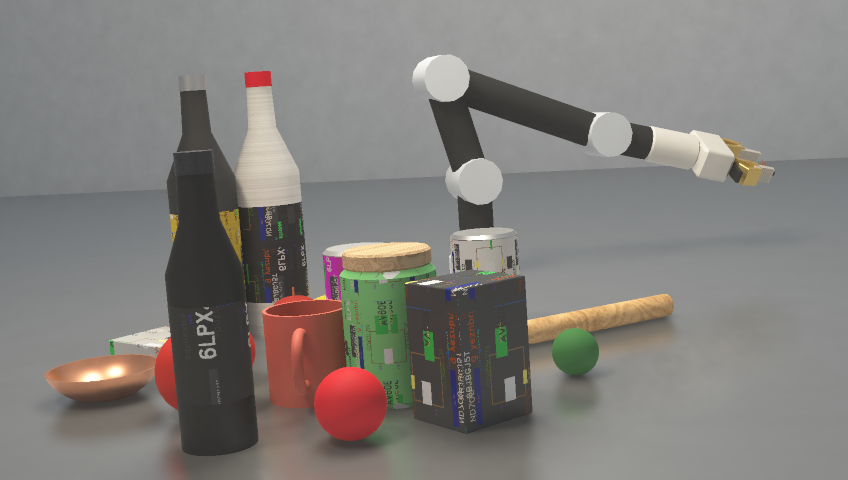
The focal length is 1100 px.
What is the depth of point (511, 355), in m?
0.875
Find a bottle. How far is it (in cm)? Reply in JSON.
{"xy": [268, 208], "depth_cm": 123.6}
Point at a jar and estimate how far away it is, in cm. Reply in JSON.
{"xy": [382, 311], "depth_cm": 91.5}
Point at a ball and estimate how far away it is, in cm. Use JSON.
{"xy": [350, 404], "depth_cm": 82.4}
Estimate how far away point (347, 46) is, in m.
3.591
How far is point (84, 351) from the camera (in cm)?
124.7
